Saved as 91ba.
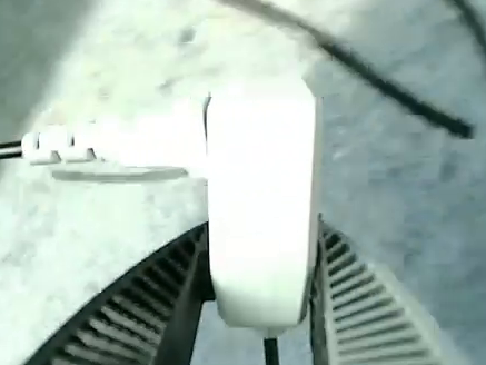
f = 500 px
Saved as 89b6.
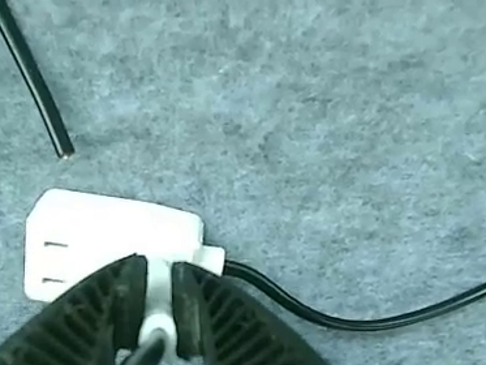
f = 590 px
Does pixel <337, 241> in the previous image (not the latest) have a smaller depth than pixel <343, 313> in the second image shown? Yes.
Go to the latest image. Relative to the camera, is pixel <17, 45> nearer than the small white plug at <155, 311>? No.
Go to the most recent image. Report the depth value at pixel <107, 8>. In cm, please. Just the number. 15.3
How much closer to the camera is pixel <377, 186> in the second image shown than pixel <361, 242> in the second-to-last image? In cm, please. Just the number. 3.3
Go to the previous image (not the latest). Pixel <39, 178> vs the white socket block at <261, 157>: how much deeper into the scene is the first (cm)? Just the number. 14.0
